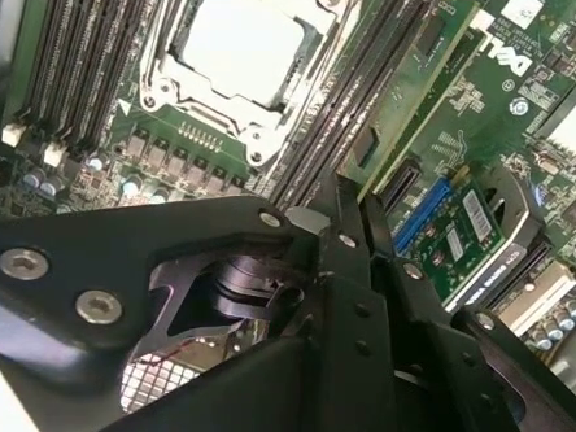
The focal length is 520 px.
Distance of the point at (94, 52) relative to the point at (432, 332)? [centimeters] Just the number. 20.1
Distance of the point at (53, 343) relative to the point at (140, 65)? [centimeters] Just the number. 19.1
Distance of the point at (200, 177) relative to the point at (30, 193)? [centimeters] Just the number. 9.7
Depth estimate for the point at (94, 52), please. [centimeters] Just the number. 23.4
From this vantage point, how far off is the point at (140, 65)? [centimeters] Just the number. 23.7
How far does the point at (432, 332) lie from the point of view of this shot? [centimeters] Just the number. 10.0
